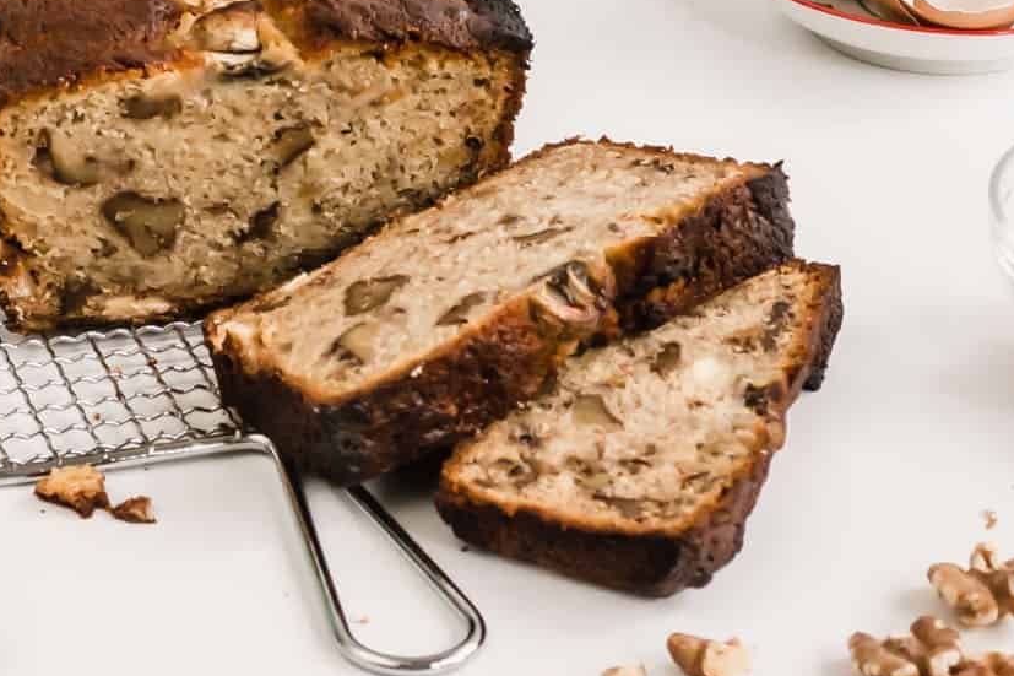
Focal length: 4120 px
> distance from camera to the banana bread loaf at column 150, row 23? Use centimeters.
87.1 centimeters
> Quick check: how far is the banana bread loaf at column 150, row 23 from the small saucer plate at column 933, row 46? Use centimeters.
21.2 centimeters
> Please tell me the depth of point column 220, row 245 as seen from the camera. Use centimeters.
88.5 centimeters
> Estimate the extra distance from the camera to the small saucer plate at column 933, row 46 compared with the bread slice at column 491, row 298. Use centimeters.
14.8 centimeters
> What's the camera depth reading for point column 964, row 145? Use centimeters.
95.8 centimeters
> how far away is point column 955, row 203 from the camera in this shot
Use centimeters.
93.2 centimeters
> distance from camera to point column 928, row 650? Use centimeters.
77.2 centimeters
